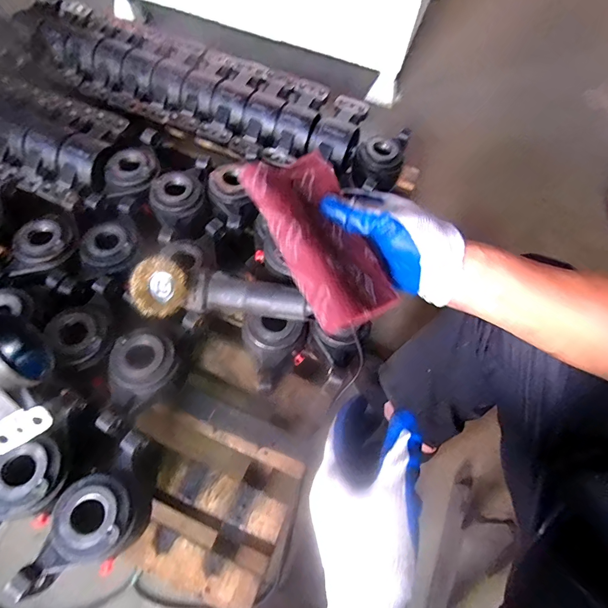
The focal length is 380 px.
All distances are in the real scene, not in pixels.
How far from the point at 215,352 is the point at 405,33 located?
1067 millimetres

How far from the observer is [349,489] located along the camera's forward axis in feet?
0.87

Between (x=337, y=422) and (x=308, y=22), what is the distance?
1.24m

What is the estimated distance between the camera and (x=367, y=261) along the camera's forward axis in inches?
13.84

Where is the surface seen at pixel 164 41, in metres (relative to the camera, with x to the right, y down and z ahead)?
(-0.358, -0.671, 0.962)

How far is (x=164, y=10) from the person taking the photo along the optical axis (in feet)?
4.25

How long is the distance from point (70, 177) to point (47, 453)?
0.56 metres

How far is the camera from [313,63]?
1238mm

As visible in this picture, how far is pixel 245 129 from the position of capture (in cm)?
89.9

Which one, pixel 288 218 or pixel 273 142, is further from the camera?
pixel 273 142

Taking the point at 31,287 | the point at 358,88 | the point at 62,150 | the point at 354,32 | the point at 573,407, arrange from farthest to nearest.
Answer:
the point at 358,88, the point at 354,32, the point at 62,150, the point at 31,287, the point at 573,407

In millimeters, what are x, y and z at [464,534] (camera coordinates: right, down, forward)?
(288, 412, 672)

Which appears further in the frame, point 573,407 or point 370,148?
point 370,148

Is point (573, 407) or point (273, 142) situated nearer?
point (573, 407)

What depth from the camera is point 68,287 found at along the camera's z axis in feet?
2.19

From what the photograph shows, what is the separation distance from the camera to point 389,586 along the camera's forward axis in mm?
227

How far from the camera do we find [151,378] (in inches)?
24.08

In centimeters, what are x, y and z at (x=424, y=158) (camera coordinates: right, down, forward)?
(39.9, -47.9, 124.2)

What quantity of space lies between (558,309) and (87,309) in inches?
25.75

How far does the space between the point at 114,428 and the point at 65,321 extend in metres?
0.20

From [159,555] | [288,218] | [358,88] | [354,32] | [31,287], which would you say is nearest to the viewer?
[288,218]

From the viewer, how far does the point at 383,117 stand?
1.28 metres

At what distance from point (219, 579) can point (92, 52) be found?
1.20 m
